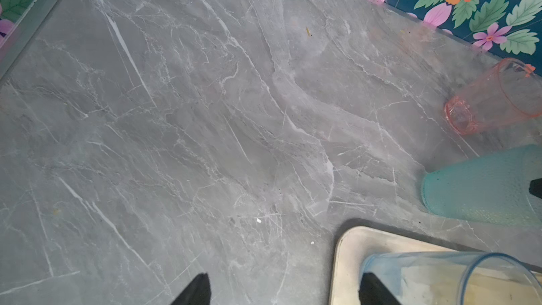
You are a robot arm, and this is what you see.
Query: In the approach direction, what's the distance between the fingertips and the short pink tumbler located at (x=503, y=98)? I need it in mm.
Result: Roughly 229 millimetres
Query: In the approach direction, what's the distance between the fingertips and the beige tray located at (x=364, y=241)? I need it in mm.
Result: Roughly 149 millimetres
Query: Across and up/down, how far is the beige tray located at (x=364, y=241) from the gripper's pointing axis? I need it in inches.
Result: Right by 3.9 inches / down by 5.1 inches
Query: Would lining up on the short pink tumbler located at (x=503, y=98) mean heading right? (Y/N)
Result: Y
